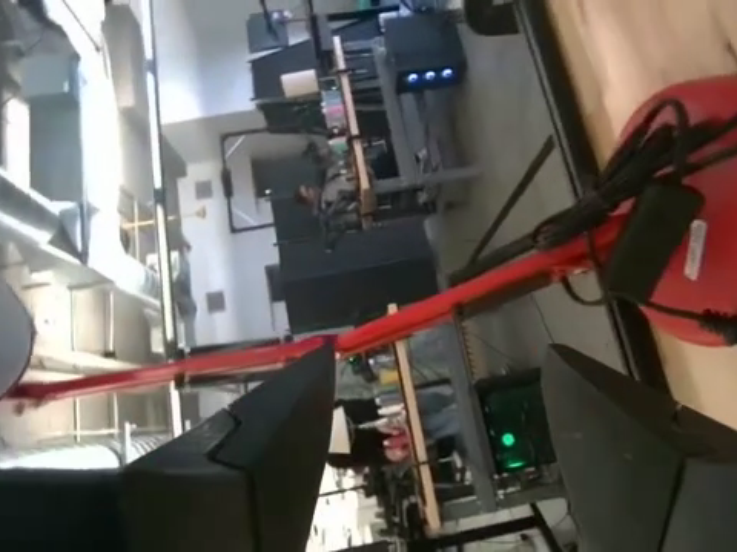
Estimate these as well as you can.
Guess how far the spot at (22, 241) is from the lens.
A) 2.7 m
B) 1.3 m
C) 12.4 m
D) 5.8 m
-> A)
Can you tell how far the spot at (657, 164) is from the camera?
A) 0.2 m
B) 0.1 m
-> A)
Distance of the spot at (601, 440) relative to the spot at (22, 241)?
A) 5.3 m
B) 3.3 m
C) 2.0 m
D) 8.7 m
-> B)
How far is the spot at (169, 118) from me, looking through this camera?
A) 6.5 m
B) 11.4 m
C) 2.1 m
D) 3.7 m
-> D)
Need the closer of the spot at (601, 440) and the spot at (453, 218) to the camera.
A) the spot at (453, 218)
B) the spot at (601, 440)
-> B)
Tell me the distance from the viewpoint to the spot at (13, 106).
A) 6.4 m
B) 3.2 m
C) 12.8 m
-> B)
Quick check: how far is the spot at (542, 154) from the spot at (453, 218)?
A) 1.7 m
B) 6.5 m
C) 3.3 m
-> A)
